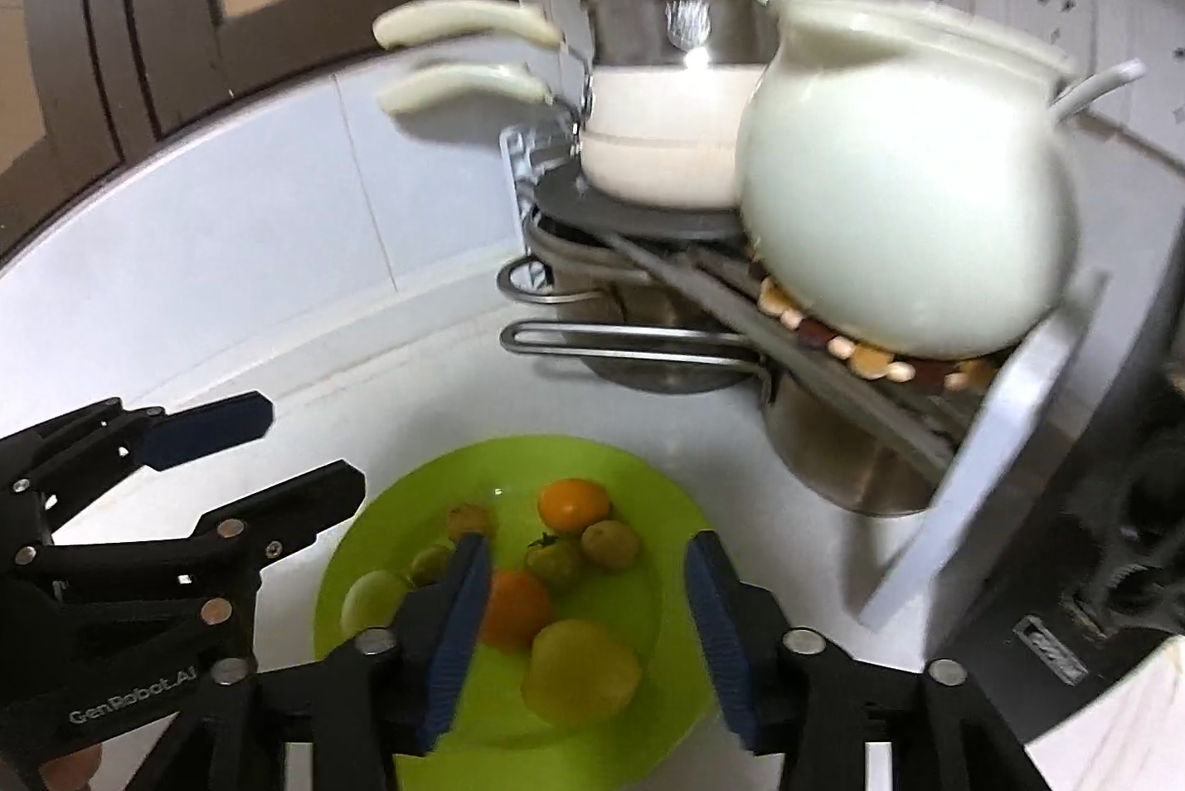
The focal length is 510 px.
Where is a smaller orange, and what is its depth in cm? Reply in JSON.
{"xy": [518, 608], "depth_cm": 21.5}
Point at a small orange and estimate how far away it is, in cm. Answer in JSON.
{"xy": [569, 503], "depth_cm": 26.4}
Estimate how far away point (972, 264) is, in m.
0.121
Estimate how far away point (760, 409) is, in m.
0.345
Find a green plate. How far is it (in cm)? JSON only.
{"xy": [499, 762], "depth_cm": 18.3}
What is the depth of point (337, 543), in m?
0.295
